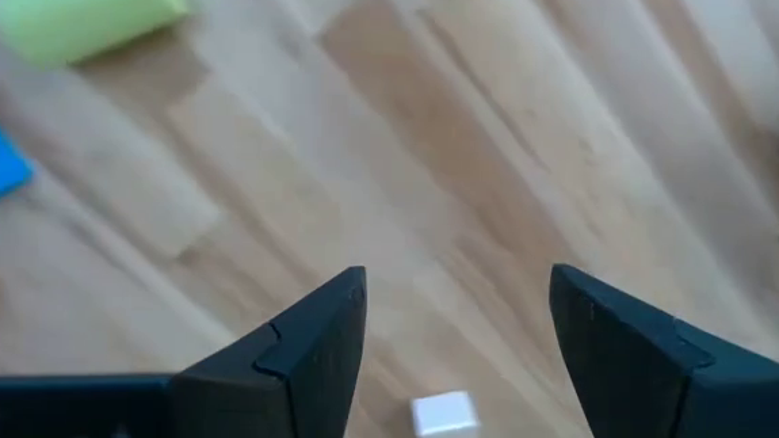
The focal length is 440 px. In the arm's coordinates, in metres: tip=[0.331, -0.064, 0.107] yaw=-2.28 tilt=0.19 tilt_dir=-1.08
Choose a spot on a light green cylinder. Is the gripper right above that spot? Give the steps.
Light green cylinder: at (95, 4)
Going straight down, the gripper lands at: (425, 203)
Offset right in the image: about -0.131 m
Offset up in the image: about 0.084 m
Image right, in the arm's axes = (cos(yaw), sin(yaw)) = (cos(-2.28), sin(-2.28)) = (-0.651, -0.759)
Image up, in the arm's axes = (-sin(yaw), cos(yaw)) = (0.759, -0.651)
Move = offset right * image right + offset up * image up = -0.131 * (-0.651, -0.759) + 0.084 * (0.759, -0.651) = (0.149, 0.045) m
Goal = tip + move = (0.331, -0.064) + (0.149, 0.045) = (0.480, -0.019) m
Distance to move = sqrt(0.149^2 + 0.045^2) = 0.156 m
Lined up (within 0.02 m)? 0.156 >= 0.02, so no
